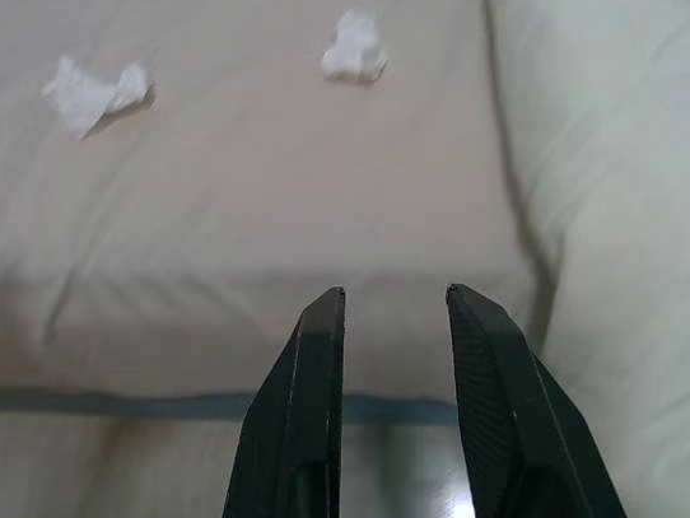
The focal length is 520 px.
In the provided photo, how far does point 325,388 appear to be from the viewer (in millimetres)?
76

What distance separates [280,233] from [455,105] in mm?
130

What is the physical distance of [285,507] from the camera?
6.3cm

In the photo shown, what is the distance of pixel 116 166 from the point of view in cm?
32.6

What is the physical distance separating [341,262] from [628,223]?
13.6 cm

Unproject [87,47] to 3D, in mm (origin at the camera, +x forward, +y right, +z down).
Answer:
(392, -198, -162)

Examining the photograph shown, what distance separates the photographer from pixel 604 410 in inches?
8.72

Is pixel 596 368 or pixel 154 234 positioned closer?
pixel 596 368

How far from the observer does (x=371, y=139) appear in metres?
0.305

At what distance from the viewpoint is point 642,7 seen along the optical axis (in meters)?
0.261

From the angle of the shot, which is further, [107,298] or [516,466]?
[107,298]

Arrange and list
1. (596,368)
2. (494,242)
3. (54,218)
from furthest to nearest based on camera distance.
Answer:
1. (54,218)
2. (494,242)
3. (596,368)

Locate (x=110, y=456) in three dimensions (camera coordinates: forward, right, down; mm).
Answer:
(812, -362, 304)

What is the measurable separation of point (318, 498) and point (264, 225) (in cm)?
22.9

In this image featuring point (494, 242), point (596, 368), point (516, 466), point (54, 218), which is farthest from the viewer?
point (54, 218)

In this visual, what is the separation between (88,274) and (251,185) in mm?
110

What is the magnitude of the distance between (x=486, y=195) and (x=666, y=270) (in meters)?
0.094

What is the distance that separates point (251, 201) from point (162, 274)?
6.6 centimetres

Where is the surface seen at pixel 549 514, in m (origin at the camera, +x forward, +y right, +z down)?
(0.068, 0.026, 0.033)

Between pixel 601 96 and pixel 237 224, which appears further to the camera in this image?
pixel 237 224

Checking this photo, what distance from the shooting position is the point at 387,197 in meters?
0.285

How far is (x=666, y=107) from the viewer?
9.13 inches

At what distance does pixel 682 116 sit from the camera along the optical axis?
22.8cm
